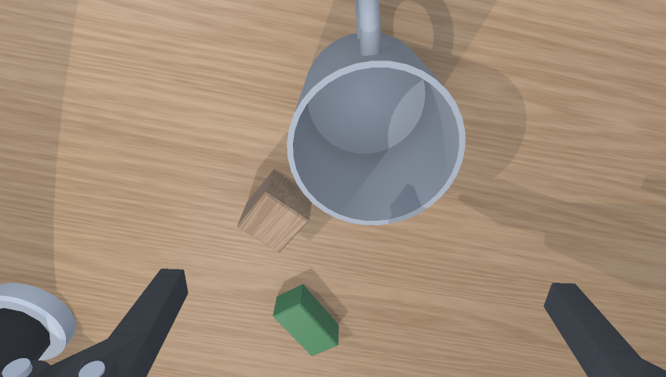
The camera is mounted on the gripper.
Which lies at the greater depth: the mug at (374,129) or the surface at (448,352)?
surface at (448,352)
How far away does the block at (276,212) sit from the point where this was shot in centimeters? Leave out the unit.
28.7
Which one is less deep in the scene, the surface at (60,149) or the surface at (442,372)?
surface at (60,149)
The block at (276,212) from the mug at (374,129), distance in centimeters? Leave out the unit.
9.4
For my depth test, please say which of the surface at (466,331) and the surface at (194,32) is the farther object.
surface at (466,331)
